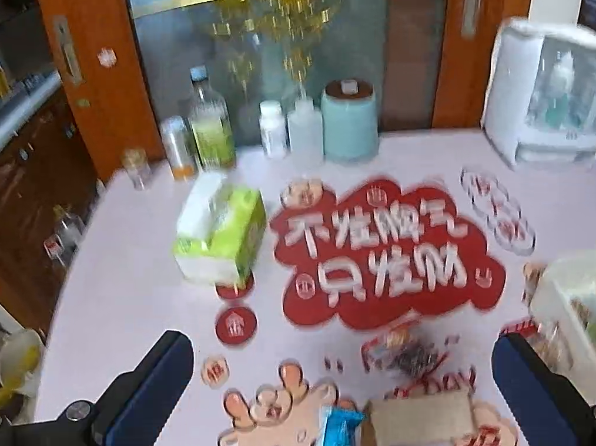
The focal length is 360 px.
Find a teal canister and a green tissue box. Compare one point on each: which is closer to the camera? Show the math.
Teal canister: pixel (350, 121), depth ≈ 60.7 cm
Green tissue box: pixel (218, 235), depth ≈ 44.7 cm
Compare the depths: 44.7 < 60.7
Answer: green tissue box
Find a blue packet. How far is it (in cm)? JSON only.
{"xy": [338, 443], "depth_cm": 31.3}
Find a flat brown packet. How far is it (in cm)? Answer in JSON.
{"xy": [421, 420], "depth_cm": 33.8}
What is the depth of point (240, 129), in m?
0.704
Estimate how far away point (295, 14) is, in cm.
56.2
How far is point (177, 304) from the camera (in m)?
0.452
